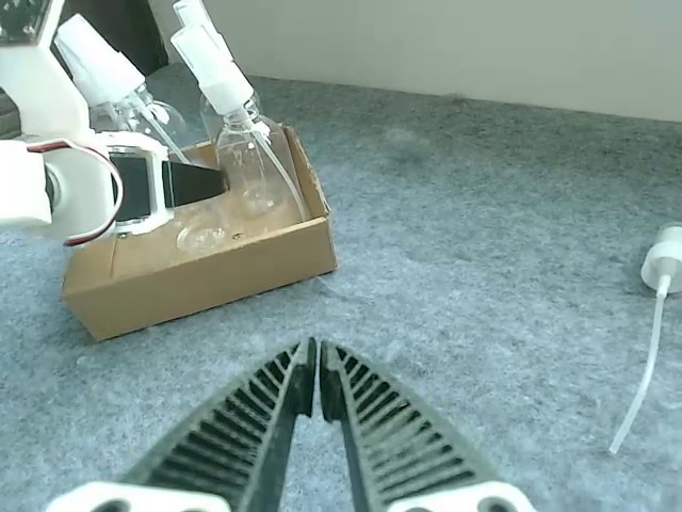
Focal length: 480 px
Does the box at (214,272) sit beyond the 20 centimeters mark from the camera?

Yes

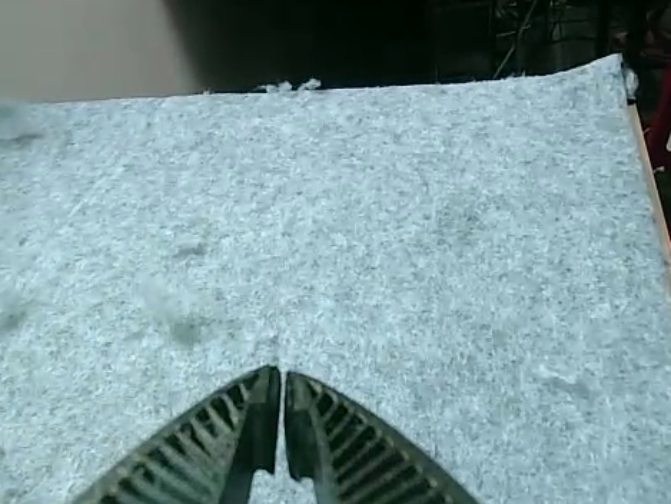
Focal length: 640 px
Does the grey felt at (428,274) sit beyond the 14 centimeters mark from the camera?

Yes

